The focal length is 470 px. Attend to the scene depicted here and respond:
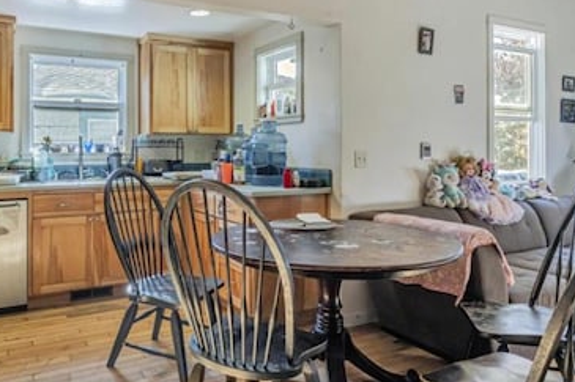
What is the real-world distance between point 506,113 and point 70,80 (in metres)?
3.87

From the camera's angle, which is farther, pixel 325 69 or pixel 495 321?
pixel 325 69

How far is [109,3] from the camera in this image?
10.4 ft

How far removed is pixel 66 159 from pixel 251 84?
6.07 feet

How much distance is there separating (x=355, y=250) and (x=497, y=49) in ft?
9.70

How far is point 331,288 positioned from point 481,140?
2379mm

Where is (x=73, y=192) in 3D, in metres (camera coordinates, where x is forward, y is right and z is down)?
(3.39, -1.62, 0.02)

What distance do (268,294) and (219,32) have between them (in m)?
2.38

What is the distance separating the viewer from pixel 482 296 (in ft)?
8.41

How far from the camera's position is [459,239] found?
2.59m

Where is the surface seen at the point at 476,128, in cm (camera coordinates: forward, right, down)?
(399, 144, -51)

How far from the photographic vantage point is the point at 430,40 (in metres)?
3.62

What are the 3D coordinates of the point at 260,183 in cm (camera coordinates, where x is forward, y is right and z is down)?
(356, -21, -7)

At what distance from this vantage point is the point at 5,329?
2.93 meters

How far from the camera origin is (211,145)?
191 inches

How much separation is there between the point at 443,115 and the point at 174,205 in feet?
9.15

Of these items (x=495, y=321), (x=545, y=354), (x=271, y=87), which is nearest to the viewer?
(x=545, y=354)

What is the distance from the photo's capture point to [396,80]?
3471 millimetres

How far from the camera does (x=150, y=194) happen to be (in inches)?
96.3

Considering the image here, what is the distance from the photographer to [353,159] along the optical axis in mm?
3312

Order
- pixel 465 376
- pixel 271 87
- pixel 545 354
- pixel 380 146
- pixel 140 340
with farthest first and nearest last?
pixel 271 87 → pixel 380 146 → pixel 140 340 → pixel 465 376 → pixel 545 354

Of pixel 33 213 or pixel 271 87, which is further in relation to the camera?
pixel 271 87
